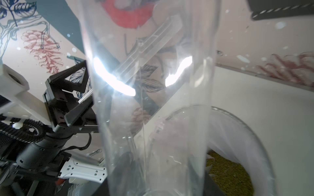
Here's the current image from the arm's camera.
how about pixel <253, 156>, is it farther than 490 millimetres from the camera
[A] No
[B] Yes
A
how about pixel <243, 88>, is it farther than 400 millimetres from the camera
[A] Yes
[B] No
A
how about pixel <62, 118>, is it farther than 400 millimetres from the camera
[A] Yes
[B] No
B
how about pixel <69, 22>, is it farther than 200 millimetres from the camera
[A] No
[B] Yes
B
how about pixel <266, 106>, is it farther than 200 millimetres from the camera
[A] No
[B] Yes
B
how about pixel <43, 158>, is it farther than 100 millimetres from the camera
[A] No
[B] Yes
B
